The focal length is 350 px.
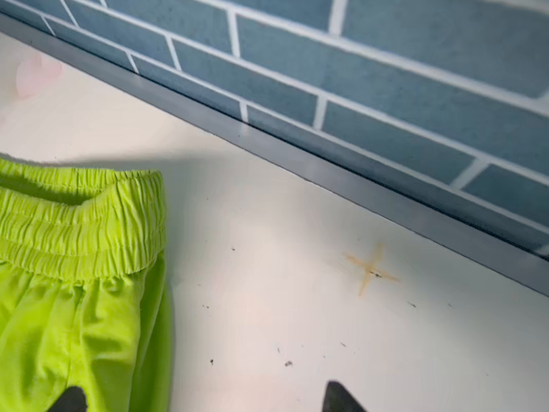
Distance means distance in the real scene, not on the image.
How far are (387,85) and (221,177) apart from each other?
0.405 feet

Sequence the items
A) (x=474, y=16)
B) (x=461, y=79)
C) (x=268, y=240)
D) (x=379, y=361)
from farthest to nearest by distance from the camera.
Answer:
(x=268, y=240)
(x=379, y=361)
(x=461, y=79)
(x=474, y=16)

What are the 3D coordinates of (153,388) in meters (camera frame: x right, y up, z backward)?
(-0.074, -0.104, -0.202)

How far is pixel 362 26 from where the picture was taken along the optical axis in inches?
6.81

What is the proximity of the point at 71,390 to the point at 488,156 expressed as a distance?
0.212 meters

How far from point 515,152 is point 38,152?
326mm

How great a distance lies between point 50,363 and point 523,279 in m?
0.286

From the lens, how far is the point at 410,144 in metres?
0.225

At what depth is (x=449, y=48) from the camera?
0.539ft

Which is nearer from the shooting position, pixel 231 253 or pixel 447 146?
pixel 447 146

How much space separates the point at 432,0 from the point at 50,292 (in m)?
0.249

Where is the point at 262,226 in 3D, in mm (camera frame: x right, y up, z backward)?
(-11, -14, -250)

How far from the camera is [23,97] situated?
0.289m

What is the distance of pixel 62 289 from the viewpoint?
0.207 metres

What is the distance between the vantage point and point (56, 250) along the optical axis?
0.692ft

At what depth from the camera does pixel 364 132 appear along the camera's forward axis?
0.769 ft

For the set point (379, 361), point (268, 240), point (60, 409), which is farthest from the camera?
point (268, 240)

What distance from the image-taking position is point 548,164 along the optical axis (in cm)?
19.3

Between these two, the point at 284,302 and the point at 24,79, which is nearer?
the point at 284,302

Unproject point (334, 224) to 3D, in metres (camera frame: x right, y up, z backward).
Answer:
(0.037, -0.012, -0.252)

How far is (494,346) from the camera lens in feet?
0.753

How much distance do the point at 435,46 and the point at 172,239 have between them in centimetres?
18.2
